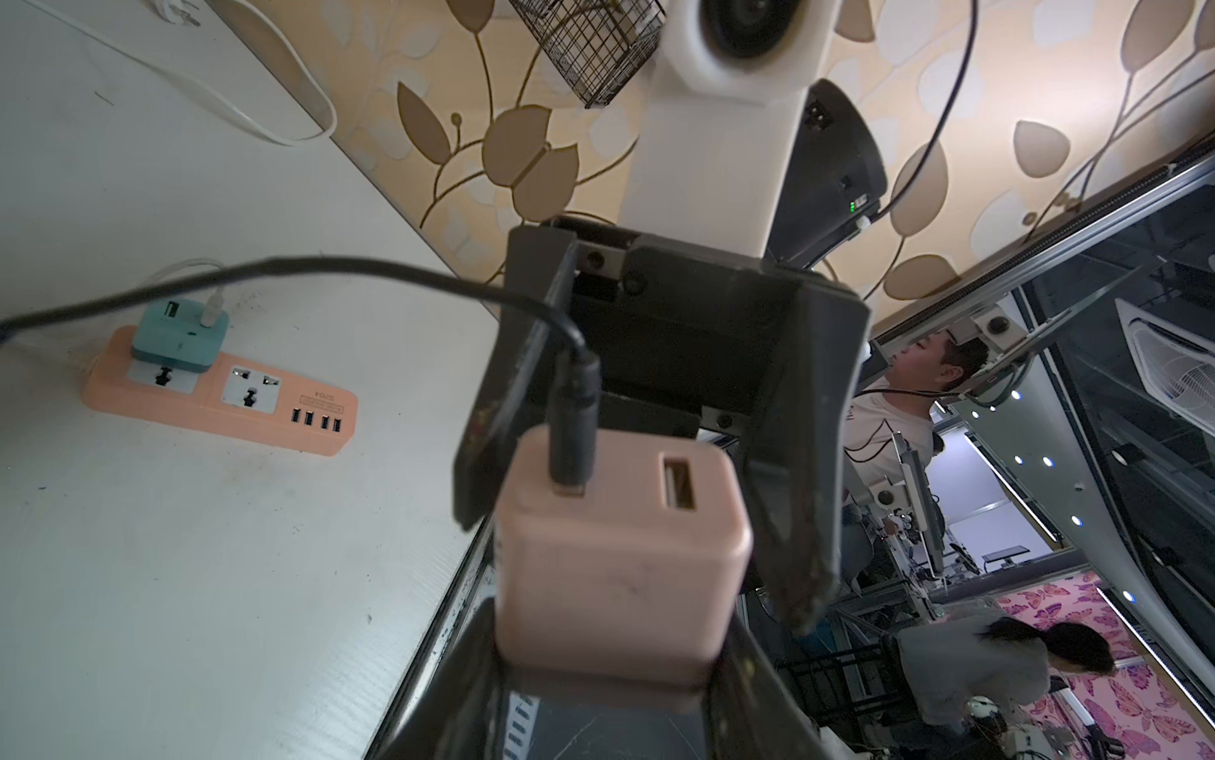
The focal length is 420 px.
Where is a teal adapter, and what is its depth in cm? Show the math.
Location: (171, 341)
Opposite edges: (171, 367), (189, 299)
Size in pixels = sqrt((189 - 171)^2 + (367 - 299)^2) = 70 px
Physical size: about 4.8 cm
Distance = focal length * physical size / size in pixels = 420 * 4.8 / 70 = 28.8 cm
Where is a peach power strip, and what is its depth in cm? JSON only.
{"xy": [250, 402], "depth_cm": 32.7}
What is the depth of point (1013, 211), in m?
0.574
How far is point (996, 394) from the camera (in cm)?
58.4
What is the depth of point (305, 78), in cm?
61.1
